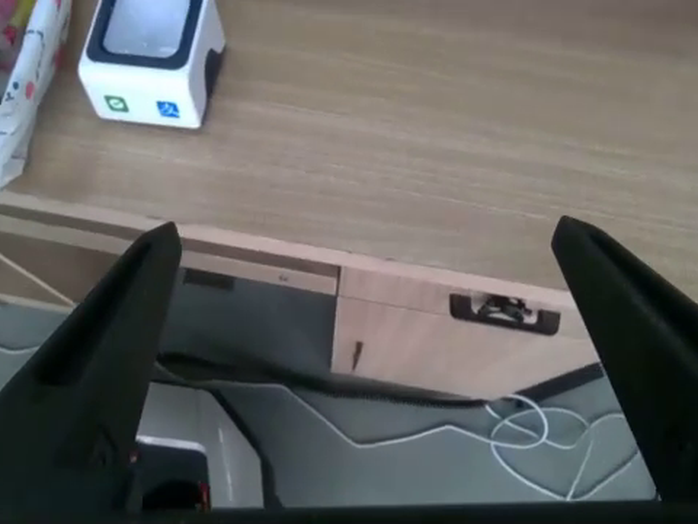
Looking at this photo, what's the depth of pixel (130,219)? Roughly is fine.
around 39 centimetres
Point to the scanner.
(150,73)
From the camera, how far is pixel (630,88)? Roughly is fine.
around 48 centimetres
